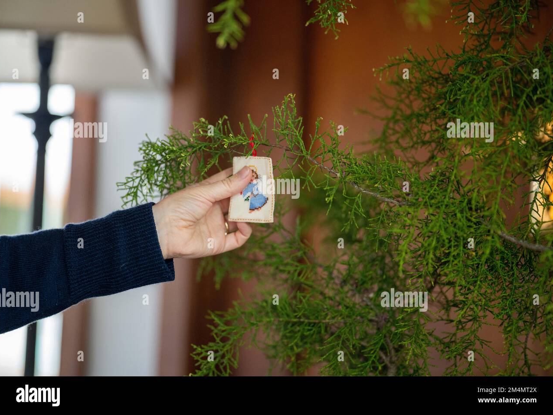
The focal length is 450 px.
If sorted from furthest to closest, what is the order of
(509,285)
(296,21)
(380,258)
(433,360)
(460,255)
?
1. (296,21)
2. (433,360)
3. (380,258)
4. (509,285)
5. (460,255)

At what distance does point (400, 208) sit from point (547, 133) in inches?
6.4

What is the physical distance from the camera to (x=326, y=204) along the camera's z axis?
0.90 m

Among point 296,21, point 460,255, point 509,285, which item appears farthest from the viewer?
point 296,21

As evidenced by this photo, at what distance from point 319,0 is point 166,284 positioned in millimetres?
1027

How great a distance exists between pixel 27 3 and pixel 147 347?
1.01 metres

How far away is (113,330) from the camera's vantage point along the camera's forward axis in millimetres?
1313

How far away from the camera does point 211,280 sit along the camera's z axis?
51.2 inches

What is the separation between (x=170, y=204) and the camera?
0.64m

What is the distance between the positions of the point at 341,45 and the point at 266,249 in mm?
691

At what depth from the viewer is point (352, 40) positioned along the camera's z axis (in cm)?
117

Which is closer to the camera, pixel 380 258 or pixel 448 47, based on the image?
pixel 380 258

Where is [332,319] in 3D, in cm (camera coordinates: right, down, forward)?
(8, 16, 65)

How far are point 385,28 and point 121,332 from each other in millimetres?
1114

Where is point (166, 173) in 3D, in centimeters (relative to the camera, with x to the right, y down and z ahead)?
(-16, -5, 63)

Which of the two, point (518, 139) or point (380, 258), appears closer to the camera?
point (518, 139)

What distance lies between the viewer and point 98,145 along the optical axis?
132cm

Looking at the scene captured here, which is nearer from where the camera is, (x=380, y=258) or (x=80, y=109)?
(x=380, y=258)

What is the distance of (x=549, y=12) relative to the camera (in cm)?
99

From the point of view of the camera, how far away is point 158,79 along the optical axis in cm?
133

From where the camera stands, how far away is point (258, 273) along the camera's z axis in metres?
0.86

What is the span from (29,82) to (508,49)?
1257mm

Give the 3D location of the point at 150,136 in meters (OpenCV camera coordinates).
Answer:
(-0.38, -0.22, 1.36)
